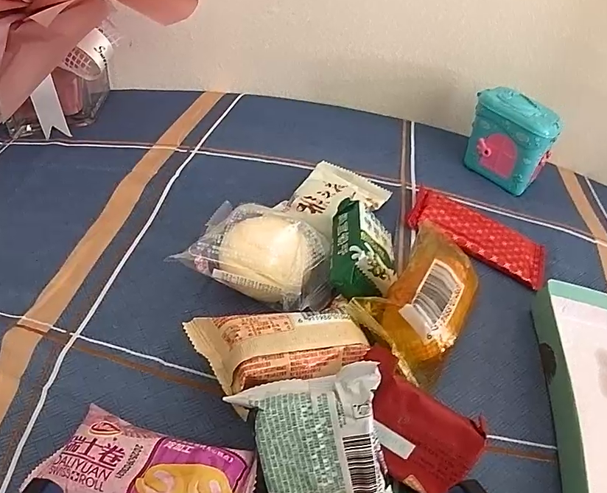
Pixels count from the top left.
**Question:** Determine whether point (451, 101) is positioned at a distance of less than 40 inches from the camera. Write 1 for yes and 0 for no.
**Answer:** 1

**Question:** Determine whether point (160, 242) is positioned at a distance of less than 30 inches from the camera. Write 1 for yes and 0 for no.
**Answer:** 1

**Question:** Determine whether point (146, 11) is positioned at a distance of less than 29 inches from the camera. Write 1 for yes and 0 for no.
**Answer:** 1

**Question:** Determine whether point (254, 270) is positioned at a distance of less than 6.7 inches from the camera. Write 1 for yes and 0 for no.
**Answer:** 0

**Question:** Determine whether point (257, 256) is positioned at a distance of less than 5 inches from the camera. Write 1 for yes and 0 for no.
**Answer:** 0

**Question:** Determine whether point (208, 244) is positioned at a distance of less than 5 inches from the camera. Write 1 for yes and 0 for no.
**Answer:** 0

